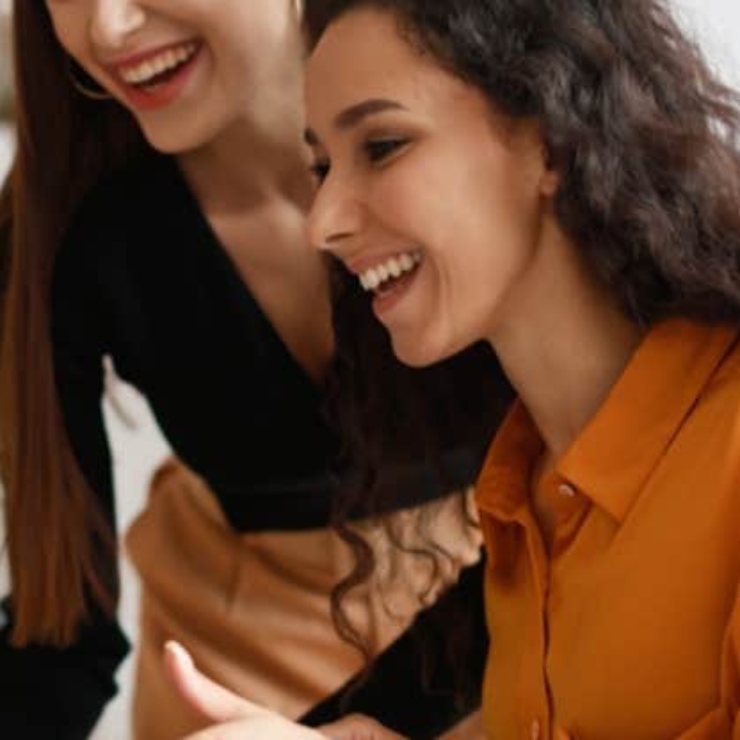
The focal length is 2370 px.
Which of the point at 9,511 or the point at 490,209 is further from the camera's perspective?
the point at 9,511

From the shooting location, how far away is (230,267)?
77.0 inches

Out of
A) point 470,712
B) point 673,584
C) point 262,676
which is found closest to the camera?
point 673,584

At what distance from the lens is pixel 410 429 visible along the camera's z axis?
167 centimetres

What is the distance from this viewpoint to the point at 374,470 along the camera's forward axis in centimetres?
168

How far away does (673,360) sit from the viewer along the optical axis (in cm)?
134

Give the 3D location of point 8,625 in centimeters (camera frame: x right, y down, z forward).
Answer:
(-29, 20, 186)

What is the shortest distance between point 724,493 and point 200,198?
854 mm

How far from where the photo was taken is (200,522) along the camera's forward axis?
2104 millimetres

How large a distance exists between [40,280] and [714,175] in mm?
726

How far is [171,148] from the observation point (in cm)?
183

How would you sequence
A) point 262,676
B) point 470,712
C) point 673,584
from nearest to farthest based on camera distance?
1. point 673,584
2. point 470,712
3. point 262,676

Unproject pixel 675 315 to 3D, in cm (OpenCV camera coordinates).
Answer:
(17, -3, 135)

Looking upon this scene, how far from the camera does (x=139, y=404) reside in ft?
14.0

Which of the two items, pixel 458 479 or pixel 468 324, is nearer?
pixel 468 324

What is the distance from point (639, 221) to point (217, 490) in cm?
77

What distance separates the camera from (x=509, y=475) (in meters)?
1.44

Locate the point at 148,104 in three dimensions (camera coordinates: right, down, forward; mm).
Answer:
(-171, -205, 1828)

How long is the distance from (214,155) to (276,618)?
398 millimetres

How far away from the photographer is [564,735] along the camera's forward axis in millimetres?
1308

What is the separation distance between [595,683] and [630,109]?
330 mm

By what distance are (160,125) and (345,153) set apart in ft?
1.41
